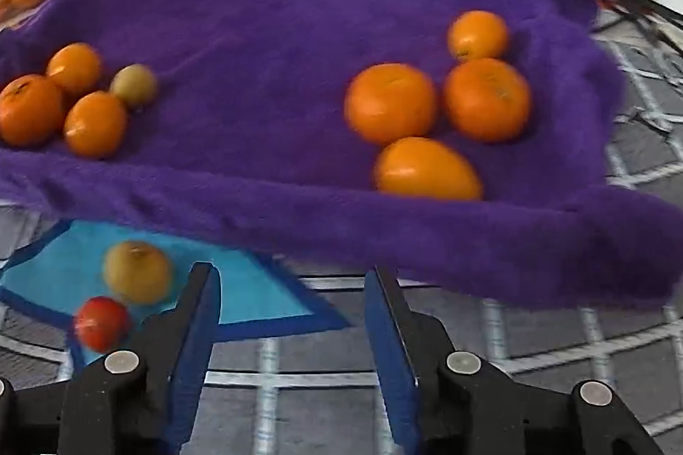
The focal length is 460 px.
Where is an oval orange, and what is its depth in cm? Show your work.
Pixel: (429, 167)
Opposite edges: (376, 163), (475, 172)
Size in pixels = √((475 − 376)² + (172 − 163)²) = 99 px
True size ≈ 3.9 cm
Distance = focal length × true size ÷ size in pixels = 460 × 3.9 ÷ 99 = 18.1 cm
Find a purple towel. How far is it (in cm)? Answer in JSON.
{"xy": [282, 27], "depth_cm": 27.6}
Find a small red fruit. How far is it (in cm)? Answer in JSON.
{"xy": [102, 320], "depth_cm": 15.5}
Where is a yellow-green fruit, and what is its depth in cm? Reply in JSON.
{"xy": [136, 271], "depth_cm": 16.6}
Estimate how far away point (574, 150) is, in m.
0.165
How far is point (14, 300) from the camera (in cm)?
17.8
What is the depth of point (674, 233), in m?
0.123
